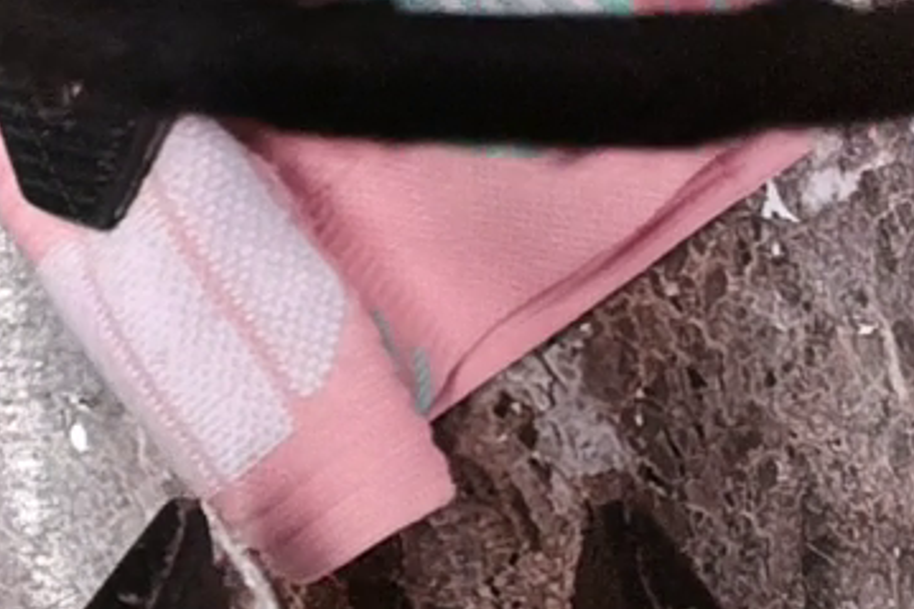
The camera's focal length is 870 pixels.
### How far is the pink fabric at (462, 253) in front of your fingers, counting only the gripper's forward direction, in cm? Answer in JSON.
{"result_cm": 6.7}

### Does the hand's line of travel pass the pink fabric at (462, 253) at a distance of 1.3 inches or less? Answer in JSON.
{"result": true}

